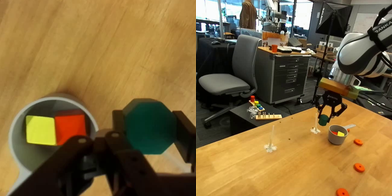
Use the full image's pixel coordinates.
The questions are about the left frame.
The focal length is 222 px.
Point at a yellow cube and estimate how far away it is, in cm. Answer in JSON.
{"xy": [41, 130], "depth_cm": 23.2}
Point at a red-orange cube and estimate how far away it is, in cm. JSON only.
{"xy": [70, 126], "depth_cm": 23.7}
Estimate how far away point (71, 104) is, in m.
0.26
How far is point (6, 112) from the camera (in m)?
0.26
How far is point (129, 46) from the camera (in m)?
0.26
